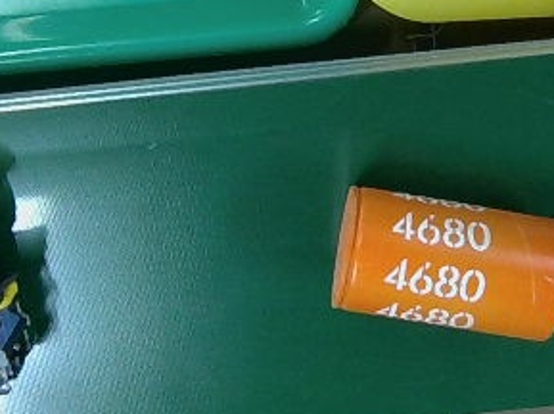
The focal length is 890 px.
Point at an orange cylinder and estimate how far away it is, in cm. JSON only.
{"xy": [418, 259], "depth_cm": 31.6}
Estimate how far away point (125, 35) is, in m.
0.366
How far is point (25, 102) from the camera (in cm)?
32.9
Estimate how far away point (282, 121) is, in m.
0.330
